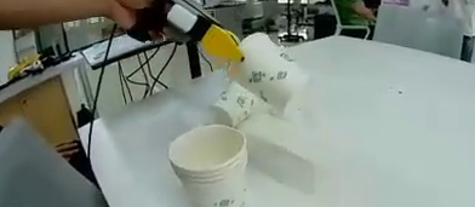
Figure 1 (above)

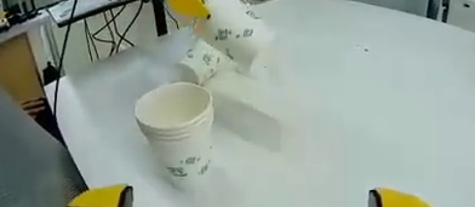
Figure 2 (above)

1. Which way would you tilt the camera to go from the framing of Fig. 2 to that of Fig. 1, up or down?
up
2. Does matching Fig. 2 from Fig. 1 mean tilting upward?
no
